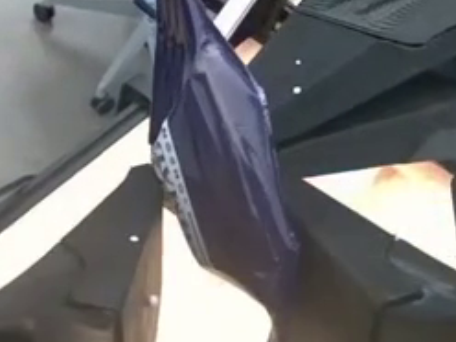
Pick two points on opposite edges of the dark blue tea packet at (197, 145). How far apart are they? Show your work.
Real size ≈ 1.9 cm
Endpoints: (152, 156), (270, 129)
Size in pixels = √((270 − 152)² + (156 − 129)²) = 121 px
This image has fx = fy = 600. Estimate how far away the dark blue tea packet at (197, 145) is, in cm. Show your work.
Depth = focal length × real size ÷ size in pixels = 600 × 1.9 ÷ 121 = 9.4 cm
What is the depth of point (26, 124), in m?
1.579
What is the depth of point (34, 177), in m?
0.496
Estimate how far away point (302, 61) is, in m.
0.115
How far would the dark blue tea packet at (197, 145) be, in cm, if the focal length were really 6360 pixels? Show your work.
Depth = focal length × real size ÷ size in pixels = 6360 × 1.9 ÷ 121 = 99.9 cm
